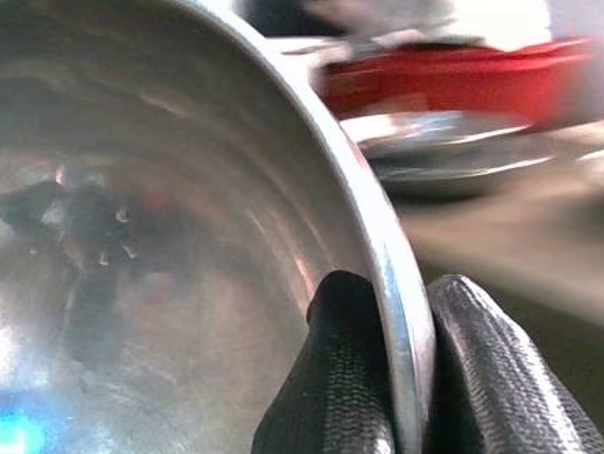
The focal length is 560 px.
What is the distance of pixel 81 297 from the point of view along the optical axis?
14.4 centimetres

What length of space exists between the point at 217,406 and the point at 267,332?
2.0 cm

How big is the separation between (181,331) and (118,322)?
0.72 inches

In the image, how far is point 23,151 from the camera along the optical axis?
14.3 cm

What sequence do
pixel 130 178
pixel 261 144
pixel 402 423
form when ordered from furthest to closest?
pixel 130 178 > pixel 261 144 > pixel 402 423

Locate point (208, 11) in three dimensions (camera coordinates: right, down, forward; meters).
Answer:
(-0.014, -0.033, 0.087)

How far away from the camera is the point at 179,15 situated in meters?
0.09

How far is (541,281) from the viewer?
0.29m

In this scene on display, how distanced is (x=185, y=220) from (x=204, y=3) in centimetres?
5.9

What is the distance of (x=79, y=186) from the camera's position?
14.4cm

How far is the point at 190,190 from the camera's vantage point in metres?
0.13

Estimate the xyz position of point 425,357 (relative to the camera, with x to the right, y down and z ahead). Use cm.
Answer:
(1.6, 1.6, 6.8)

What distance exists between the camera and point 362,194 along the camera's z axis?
0.07 metres

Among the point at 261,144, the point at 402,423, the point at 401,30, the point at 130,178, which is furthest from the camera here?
the point at 401,30

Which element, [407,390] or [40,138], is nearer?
[407,390]

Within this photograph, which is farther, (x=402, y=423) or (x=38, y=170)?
(x=38, y=170)

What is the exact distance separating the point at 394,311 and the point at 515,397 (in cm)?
1.7

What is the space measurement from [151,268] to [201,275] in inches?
0.58

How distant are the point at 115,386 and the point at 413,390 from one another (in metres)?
0.10

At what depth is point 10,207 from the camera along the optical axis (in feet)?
0.48

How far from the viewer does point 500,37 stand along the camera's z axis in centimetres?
68.9

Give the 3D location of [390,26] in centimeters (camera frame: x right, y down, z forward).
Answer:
(12.5, -28.1, 78.1)

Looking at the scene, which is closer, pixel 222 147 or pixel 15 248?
pixel 222 147
